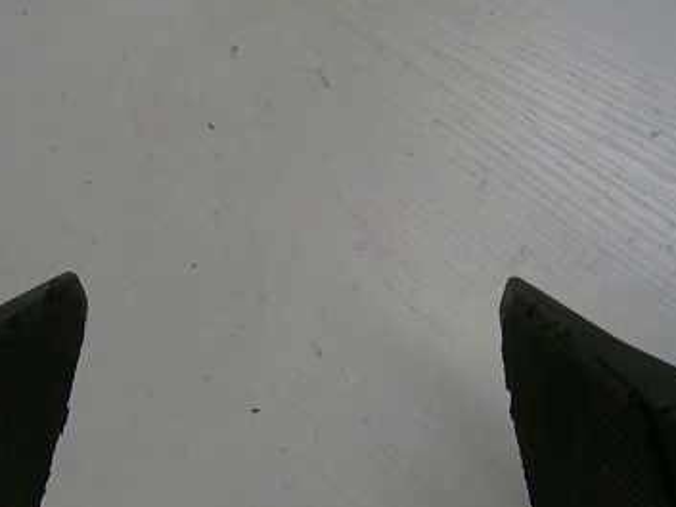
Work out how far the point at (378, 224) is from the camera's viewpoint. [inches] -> I'd estimate 14 in.
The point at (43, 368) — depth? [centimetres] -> Its depth is about 13 cm.
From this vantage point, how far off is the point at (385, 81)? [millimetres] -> Depth: 360 mm.
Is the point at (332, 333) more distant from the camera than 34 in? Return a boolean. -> False
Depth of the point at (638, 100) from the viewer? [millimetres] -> It's 318 mm away.
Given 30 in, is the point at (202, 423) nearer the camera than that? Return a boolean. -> True
